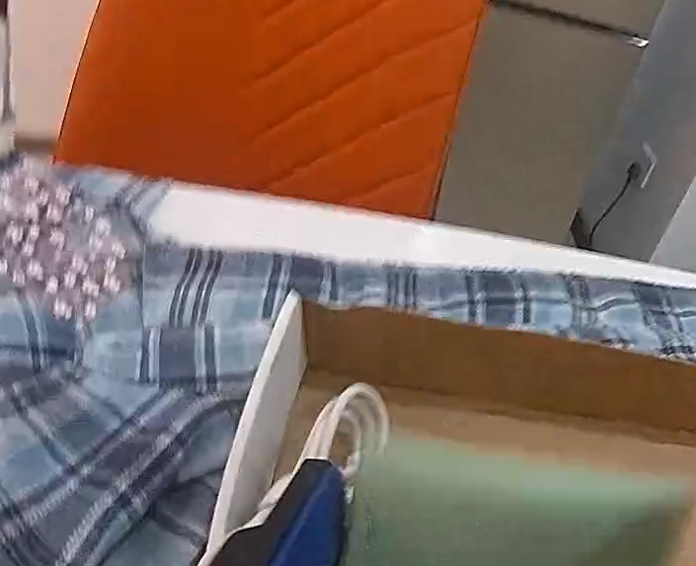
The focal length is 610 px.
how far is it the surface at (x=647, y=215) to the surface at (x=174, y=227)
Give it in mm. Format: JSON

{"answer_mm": 1203}

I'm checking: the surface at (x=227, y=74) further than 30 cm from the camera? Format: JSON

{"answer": true}

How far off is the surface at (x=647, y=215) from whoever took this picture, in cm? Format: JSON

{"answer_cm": 123.8}

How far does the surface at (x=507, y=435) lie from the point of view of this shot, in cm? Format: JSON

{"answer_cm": 23.7}

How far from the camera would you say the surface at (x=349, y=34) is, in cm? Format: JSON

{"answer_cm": 45.0}

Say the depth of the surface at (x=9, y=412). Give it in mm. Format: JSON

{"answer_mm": 190}

